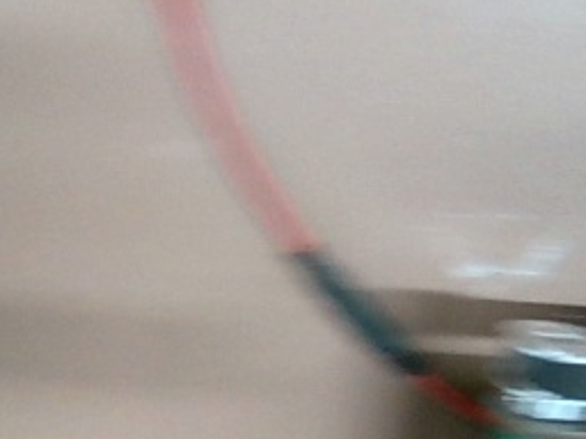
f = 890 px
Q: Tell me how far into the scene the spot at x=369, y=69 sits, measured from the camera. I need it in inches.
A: Around 11.1 in.
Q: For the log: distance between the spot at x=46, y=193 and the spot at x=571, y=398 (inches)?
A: Just about 6.6 in.
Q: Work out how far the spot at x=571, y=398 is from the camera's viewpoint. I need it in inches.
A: That's 9.8 in.
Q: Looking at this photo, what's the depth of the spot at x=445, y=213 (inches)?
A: It's about 11.7 in away.
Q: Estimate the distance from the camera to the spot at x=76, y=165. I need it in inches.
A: 10.8 in from the camera.
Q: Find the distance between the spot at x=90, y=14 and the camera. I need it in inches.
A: The spot at x=90, y=14 sits about 10.4 in away.
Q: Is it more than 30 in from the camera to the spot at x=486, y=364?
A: No
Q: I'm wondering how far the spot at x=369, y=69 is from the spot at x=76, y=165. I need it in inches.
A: Somewhere around 3.8 in.
